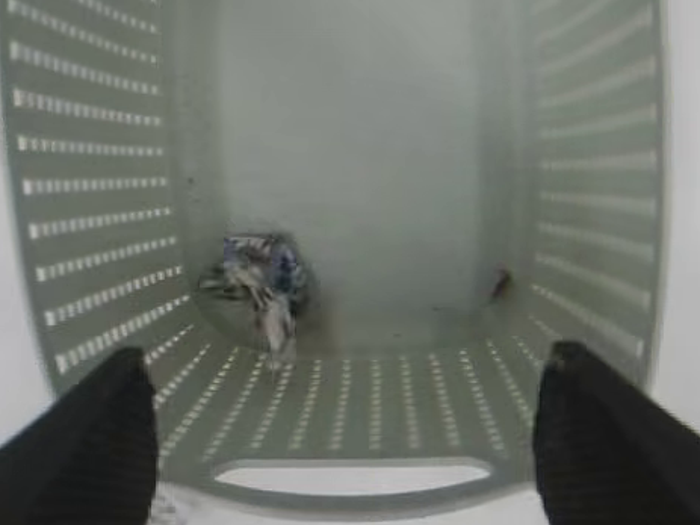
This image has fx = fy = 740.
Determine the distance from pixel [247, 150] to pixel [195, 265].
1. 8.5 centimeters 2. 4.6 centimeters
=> 2.
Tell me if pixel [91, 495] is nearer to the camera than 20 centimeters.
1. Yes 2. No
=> 1.
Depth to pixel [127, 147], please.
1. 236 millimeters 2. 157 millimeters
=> 1.
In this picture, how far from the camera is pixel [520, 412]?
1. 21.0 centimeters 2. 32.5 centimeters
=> 1.
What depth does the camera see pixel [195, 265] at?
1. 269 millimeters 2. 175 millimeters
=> 1.
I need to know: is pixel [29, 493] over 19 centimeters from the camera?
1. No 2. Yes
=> 1.
